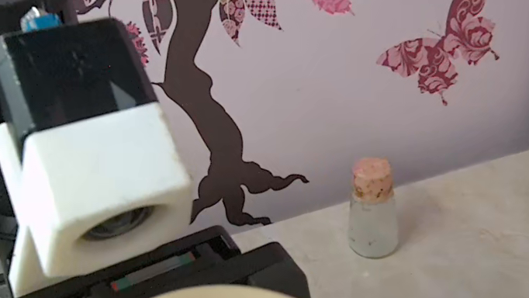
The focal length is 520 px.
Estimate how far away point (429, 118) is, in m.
0.793
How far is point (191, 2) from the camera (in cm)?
64.9
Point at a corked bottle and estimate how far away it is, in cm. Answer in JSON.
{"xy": [373, 203], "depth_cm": 63.4}
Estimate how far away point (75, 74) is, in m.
0.113
